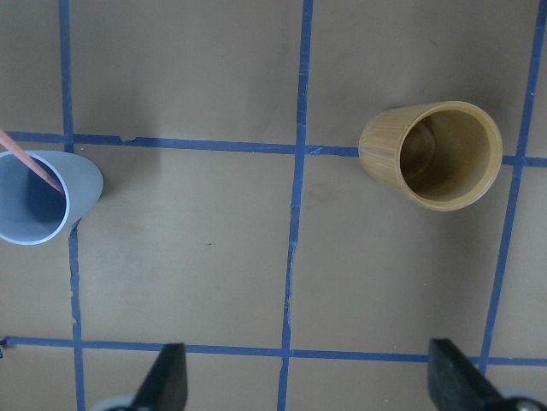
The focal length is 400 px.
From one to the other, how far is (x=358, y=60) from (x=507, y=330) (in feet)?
1.16

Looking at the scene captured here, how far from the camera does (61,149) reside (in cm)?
42.0

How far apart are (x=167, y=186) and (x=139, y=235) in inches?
2.51

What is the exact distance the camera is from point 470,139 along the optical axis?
337mm

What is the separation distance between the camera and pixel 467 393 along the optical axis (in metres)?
0.12

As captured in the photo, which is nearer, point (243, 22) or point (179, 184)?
point (243, 22)

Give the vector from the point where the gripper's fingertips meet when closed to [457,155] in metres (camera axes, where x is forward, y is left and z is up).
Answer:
(0.206, -0.156, 0.104)

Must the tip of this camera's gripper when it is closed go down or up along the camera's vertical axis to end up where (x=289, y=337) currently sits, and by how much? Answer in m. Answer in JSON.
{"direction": "down", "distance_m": 0.097}

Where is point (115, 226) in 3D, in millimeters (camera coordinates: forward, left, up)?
(437, 175, -23)

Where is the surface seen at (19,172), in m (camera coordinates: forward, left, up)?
(0.365, 0.236, 0.030)

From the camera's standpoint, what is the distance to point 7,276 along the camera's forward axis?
0.45 meters

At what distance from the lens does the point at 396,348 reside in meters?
0.47

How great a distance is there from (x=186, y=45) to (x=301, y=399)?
16.59 inches

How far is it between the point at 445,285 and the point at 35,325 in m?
0.48

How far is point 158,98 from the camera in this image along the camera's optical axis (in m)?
0.41

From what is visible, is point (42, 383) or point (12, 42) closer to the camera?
point (12, 42)

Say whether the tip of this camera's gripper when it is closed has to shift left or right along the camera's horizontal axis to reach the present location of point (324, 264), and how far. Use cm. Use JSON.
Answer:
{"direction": "right", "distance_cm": 4.3}

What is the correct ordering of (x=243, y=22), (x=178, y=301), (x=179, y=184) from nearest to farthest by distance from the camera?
(x=243, y=22)
(x=179, y=184)
(x=178, y=301)

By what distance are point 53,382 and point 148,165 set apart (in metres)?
0.29

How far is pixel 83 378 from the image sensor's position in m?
0.47

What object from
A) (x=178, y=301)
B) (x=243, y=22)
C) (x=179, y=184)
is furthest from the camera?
(x=178, y=301)

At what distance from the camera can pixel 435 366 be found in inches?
5.48

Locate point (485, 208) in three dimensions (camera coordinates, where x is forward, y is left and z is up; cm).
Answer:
(43.5, -23.1, -0.3)

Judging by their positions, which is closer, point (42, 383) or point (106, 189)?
point (106, 189)

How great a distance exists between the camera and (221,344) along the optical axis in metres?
0.47

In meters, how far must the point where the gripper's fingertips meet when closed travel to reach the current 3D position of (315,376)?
0.35

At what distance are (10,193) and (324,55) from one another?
1.064 feet
